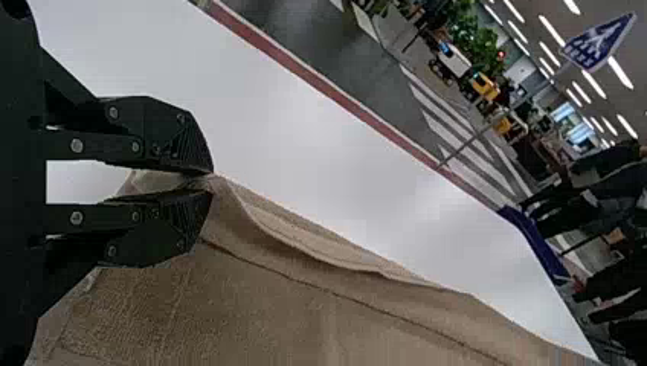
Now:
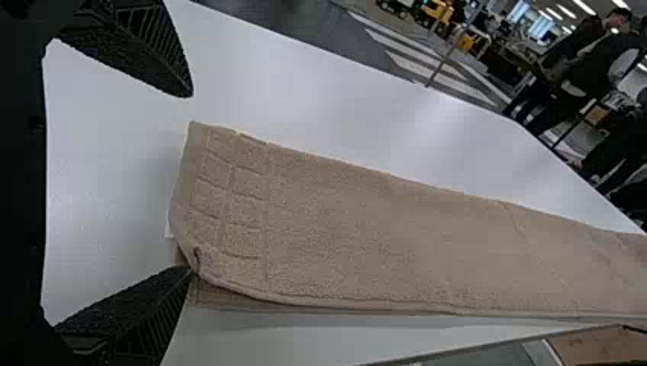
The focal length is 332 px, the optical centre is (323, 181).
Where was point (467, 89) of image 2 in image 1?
[491, 170]
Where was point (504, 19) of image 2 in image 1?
[547, 114]
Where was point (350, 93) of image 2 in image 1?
[345, 160]
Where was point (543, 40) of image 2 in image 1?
[580, 146]
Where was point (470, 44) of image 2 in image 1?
[507, 129]
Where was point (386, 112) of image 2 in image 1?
[378, 190]
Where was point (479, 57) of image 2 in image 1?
[512, 143]
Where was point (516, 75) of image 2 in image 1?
[544, 172]
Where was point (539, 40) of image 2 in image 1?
[575, 145]
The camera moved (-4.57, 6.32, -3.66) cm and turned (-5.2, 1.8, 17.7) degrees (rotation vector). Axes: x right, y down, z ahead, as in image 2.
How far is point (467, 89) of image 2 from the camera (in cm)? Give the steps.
Match in image 1: (491, 170)
Lens distortion: small
With the camera's turn undone = (491, 170) rotated by (5.2, -1.8, -17.7) degrees = (465, 91)
Parallax in x = 465 - 467 = -2 px, too small to triangulate
Estimated depth ~ 547.6 cm
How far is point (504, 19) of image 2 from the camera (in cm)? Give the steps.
Match in image 1: (547, 114)
Lens distortion: small
With the camera's turn undone = (547, 114) rotated by (5.2, -1.8, -17.7) degrees = (503, 19)
Parallax in x = 503 - 504 = -1 px, too small to triangulate
Estimated depth ~ 735.7 cm
